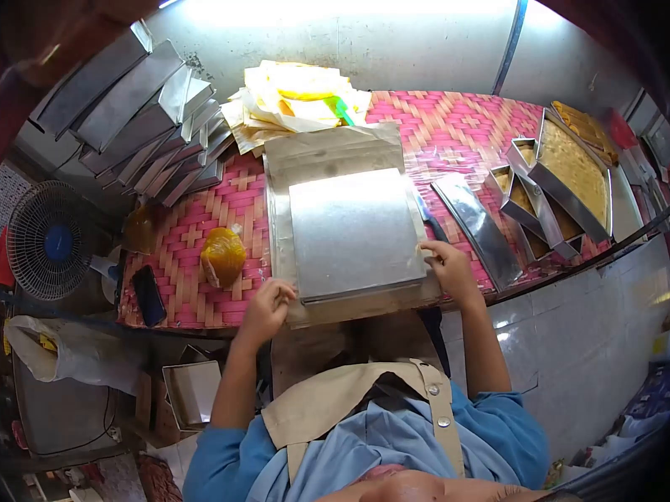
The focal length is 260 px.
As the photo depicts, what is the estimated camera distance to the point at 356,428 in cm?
22.3

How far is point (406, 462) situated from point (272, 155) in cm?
56.2

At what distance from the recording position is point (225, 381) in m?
0.35

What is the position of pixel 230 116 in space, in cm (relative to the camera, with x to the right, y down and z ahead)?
(-24.9, -33.3, 52.8)

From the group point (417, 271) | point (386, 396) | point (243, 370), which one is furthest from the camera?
point (417, 271)

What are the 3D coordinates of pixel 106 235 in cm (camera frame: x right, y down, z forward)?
(-120.0, -7.9, 95.6)

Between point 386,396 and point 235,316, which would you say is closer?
point 386,396

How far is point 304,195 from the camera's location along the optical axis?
1.598ft

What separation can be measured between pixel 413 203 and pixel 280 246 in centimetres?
29.4

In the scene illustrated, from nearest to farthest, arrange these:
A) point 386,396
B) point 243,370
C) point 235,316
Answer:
point 386,396
point 243,370
point 235,316

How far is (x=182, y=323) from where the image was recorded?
1.563 feet

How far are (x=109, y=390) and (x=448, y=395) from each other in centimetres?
161.0

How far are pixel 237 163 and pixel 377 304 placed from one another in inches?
18.89

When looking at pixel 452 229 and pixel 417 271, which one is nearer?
pixel 417 271

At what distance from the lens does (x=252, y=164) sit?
0.59 metres

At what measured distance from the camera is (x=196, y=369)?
69.7 cm

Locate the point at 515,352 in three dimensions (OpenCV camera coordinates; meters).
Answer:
(0.943, 0.517, 1.006)

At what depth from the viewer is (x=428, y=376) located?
292 mm

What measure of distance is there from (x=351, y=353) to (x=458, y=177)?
0.48m

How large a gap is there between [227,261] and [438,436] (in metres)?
0.44

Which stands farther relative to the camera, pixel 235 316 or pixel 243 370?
pixel 235 316

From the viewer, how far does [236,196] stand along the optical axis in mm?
569

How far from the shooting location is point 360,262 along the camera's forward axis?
44.3 cm
